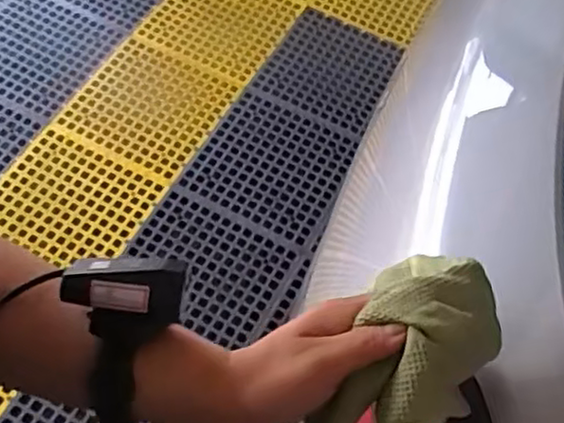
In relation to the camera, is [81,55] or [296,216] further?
[81,55]

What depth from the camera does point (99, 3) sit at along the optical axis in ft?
7.14

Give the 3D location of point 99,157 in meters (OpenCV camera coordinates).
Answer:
(-0.496, -0.145, 1.854)

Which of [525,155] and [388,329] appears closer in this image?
[388,329]

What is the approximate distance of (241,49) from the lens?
6.997 feet

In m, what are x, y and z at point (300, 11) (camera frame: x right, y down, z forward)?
(0.057, -0.645, 2.252)

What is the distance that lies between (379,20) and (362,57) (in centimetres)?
16.4

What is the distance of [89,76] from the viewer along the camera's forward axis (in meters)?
2.02

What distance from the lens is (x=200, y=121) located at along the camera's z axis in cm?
193.8

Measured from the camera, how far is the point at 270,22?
86.94 inches

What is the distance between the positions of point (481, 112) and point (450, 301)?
927 mm

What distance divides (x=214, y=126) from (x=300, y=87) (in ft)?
0.99

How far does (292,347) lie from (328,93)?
173.8 cm

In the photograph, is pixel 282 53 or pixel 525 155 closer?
pixel 525 155

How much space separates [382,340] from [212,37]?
1.86m

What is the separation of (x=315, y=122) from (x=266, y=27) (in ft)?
1.31

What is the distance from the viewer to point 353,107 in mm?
2064

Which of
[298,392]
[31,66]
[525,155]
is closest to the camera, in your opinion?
[298,392]

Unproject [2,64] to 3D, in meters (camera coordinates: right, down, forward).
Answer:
(-0.815, -0.429, 1.997)

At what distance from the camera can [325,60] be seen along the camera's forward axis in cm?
214.8

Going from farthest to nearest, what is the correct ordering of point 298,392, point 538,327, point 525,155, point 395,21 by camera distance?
point 395,21
point 525,155
point 538,327
point 298,392

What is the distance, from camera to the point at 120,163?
185.8 centimetres

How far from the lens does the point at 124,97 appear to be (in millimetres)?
1974
